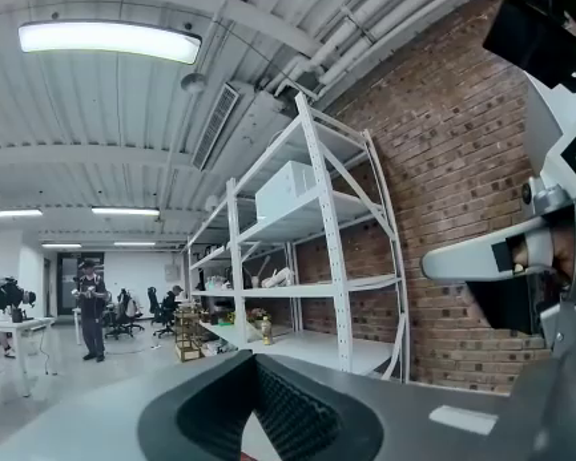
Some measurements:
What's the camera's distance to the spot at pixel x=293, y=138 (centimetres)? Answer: Its depth is about 111.5 cm.
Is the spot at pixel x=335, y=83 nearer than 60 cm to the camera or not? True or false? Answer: false
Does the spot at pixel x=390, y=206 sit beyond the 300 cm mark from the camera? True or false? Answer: false
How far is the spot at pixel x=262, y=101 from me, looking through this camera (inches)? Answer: 63.0 in or so.
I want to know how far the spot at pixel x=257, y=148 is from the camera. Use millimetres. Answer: That's 2190 mm.
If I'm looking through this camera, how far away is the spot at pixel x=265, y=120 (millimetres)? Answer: Looks like 1814 mm.
